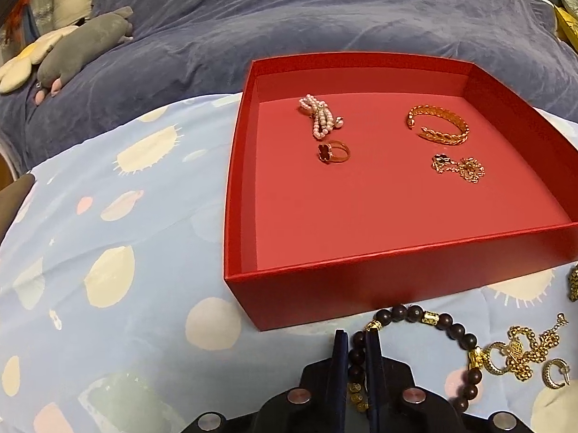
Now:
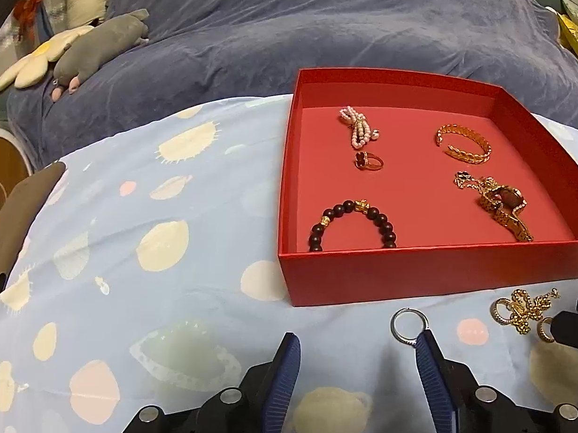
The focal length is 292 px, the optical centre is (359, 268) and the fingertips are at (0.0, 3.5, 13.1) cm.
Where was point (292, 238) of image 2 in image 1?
[247, 252]
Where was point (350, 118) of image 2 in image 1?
[311, 107]
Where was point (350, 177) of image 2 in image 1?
[315, 172]
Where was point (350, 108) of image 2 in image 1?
[311, 97]
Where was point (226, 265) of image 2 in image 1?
[171, 301]
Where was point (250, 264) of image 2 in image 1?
[197, 301]
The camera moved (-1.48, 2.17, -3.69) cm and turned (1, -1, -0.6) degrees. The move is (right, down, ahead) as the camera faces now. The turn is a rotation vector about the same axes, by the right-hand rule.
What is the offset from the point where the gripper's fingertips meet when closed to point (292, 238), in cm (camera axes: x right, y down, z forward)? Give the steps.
Same point in image 1: (247, 252)
Lens distortion: too large to triangulate
Estimated depth ≈ 16.3 cm
Right of the camera = (x - centre x) * depth / focal length = (292 - 359) * 16.3 / 292 = -3.7 cm
Down from the camera = (y - centre y) * depth / focal length = (238 - 268) * 16.3 / 292 = -1.7 cm
From the fingertips = (right, down, depth) - fingertips = (-3.7, -1.7, 16.3) - (0.0, 3.5, 13.1) = (-3.7, -5.2, 3.2) cm
Would closing now pinch that exact spot? no
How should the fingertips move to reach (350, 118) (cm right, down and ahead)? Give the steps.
Same point in image 1: (311, 107)
Lens distortion: too large to triangulate
Estimated depth ≈ 26.1 cm
Right of the camera ≈ -0.9 cm
Down from the camera ≈ -14.8 cm
From the fingertips = (right, down, depth) - fingertips = (-0.9, -14.8, 26.1) - (0.0, 3.5, 13.1) = (-0.9, -18.3, 13.0) cm
Would closing now pinch that exact spot? no
